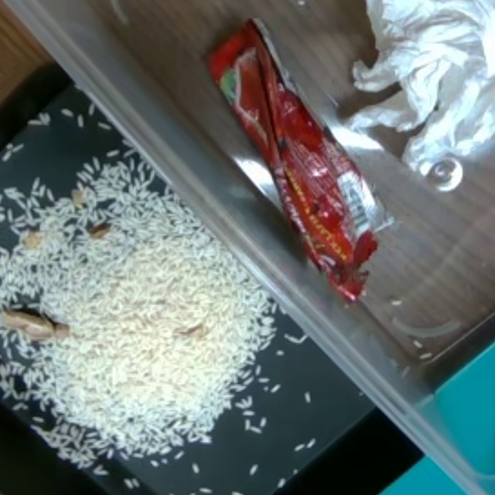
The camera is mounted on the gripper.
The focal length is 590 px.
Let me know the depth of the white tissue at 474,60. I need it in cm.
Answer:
Approximately 24.5 cm.
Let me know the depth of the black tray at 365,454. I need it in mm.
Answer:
Approximately 331 mm.
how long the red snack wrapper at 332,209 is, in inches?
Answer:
Approximately 5.1 in.
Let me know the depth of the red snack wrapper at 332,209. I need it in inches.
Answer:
Approximately 11.2 in.
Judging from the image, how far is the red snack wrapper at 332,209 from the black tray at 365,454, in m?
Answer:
Approximately 0.152 m.
